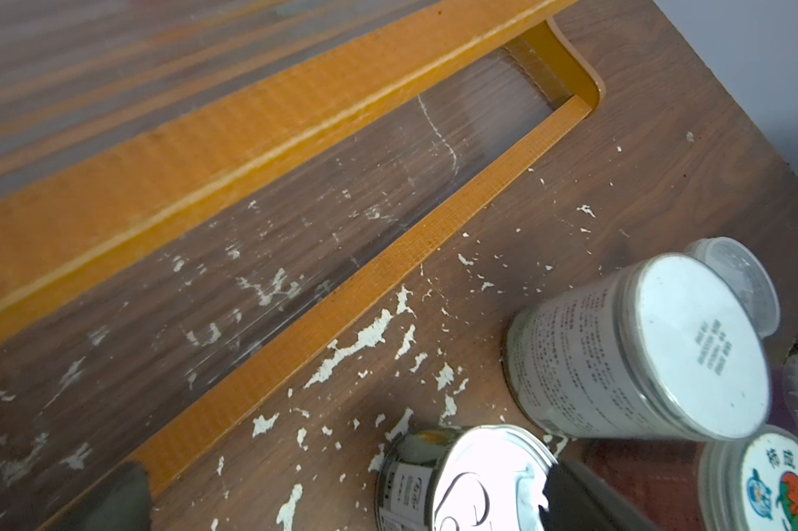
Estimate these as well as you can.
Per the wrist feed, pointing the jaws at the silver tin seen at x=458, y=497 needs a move down.
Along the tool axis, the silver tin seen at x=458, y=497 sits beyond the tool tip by 5.0 cm.
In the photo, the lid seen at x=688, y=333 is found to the right of the gripper.
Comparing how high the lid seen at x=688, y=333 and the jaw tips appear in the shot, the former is higher.
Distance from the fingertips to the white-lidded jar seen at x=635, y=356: 16.7 cm.
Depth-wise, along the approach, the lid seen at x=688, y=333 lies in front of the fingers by 9.7 cm.
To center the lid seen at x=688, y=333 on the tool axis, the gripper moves 16.5 cm to the right and 3.6 cm down.
